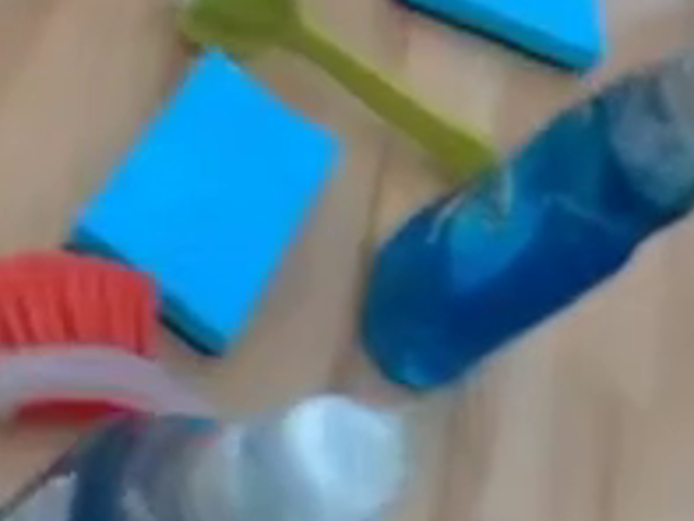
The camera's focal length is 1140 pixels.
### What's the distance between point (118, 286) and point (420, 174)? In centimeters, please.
I'd say 17 cm.

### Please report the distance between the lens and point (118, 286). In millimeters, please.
Point (118, 286) sits about 339 mm away.

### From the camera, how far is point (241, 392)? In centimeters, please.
Depth: 38 cm.

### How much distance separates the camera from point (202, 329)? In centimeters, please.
Roughly 37 cm from the viewpoint.

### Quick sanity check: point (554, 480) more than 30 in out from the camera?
nope

